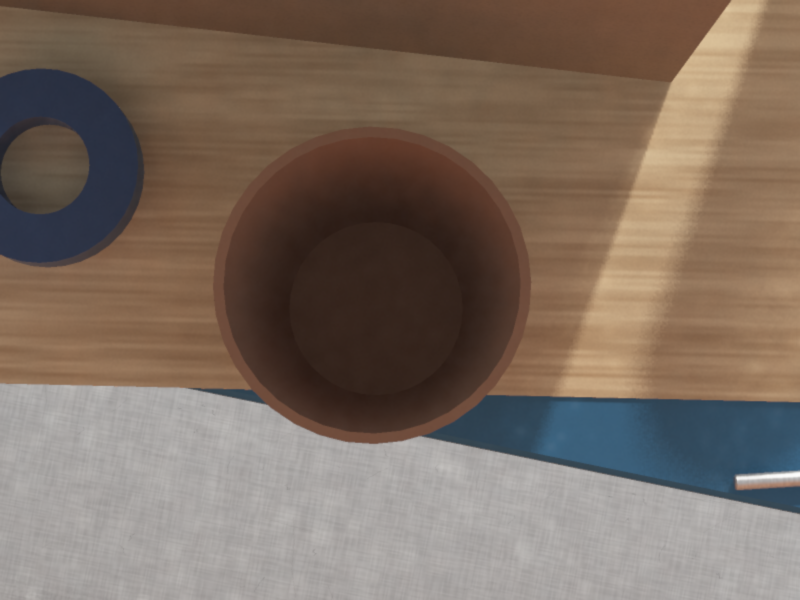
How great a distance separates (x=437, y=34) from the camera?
2.467 ft

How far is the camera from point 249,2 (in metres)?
0.734

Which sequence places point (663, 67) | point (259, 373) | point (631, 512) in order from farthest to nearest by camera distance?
1. point (631, 512)
2. point (663, 67)
3. point (259, 373)

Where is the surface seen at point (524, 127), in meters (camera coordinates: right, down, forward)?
(0.042, -0.058, 0.791)

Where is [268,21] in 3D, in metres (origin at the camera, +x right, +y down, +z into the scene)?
(-0.042, -0.090, 0.764)

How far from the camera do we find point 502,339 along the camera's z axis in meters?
0.685

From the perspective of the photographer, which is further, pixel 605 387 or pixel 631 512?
pixel 631 512

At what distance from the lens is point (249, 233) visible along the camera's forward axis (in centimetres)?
69.3

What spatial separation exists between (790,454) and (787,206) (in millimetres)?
83

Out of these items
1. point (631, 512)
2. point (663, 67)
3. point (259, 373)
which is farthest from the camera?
point (631, 512)

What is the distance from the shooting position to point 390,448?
1492 mm

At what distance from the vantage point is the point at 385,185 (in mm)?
732

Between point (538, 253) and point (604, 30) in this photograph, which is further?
point (538, 253)

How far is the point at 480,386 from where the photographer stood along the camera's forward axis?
670 mm

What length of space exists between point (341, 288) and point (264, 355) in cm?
8.0

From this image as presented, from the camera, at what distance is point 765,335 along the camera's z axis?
0.786 metres

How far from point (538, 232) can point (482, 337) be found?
0.242 ft

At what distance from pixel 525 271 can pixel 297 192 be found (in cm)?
8.0

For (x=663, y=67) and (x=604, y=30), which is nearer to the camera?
(x=604, y=30)

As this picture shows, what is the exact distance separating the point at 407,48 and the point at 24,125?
0.424 ft

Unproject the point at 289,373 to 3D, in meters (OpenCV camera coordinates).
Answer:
(-0.034, 0.023, 0.729)

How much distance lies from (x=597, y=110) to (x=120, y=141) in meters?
0.159

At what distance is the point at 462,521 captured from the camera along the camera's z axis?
1489 mm
